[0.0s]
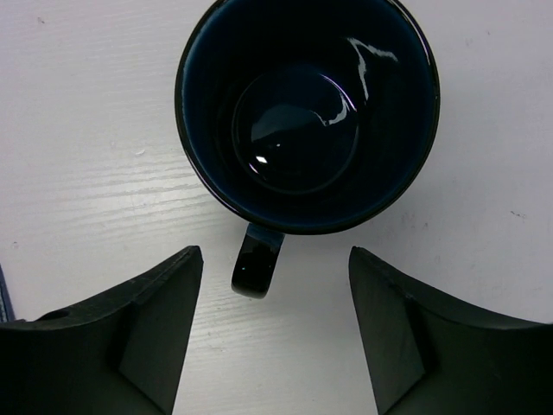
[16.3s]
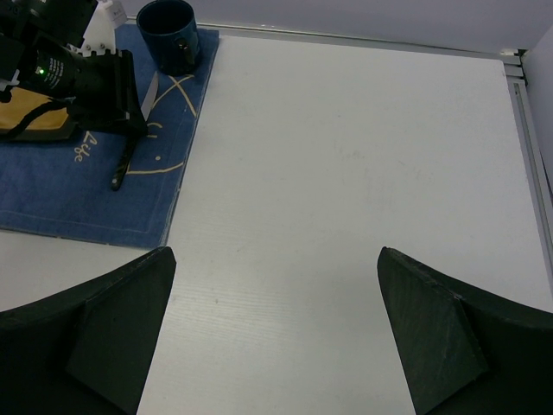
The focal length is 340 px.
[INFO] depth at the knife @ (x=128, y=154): 49.3 cm
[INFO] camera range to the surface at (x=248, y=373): 37.1 cm
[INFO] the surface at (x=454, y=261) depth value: 42.5 cm
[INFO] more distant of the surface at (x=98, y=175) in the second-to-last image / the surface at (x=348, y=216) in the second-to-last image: The surface at (x=98, y=175) in the second-to-last image
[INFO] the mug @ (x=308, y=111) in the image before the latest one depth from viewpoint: 18.6 cm
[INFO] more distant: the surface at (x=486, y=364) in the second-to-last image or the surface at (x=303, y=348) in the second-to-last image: The surface at (x=303, y=348) in the second-to-last image
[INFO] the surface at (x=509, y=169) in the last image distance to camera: 48.3 cm
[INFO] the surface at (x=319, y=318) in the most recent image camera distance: 39.7 cm
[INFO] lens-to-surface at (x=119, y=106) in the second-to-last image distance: 19.3 cm
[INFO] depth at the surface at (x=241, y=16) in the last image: 62.9 cm
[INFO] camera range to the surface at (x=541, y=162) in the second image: 50.4 cm
